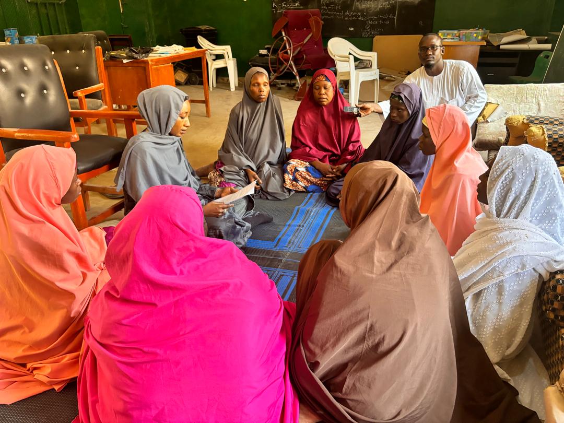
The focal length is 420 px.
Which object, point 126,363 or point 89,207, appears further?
point 89,207

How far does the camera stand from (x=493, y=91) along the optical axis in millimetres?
3627

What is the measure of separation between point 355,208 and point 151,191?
688 mm

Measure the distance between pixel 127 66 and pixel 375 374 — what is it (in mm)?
4175

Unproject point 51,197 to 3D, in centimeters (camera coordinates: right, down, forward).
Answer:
(-96, -6, 174)

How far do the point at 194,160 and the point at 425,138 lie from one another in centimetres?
248

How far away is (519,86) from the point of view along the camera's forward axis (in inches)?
140

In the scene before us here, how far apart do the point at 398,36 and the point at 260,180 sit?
189 inches

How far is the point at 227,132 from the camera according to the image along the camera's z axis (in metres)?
3.51

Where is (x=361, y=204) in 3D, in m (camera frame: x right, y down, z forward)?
(0.27, -0.02, 1.45)

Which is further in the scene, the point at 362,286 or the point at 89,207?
the point at 89,207

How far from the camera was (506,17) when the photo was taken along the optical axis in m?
6.37

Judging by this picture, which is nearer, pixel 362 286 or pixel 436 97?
pixel 362 286

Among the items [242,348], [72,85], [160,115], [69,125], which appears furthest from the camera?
[72,85]

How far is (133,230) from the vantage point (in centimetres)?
120

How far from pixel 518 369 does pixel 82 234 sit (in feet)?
6.88

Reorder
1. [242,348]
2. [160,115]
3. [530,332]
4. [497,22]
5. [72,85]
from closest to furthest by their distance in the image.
[242,348]
[530,332]
[160,115]
[72,85]
[497,22]

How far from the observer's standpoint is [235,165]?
11.1ft

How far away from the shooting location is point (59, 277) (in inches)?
64.4

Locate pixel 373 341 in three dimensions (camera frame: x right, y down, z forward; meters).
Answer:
(0.26, 0.37, 1.18)

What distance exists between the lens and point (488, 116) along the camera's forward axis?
11.7ft

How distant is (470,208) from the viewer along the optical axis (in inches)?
87.0

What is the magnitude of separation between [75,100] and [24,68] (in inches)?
62.4
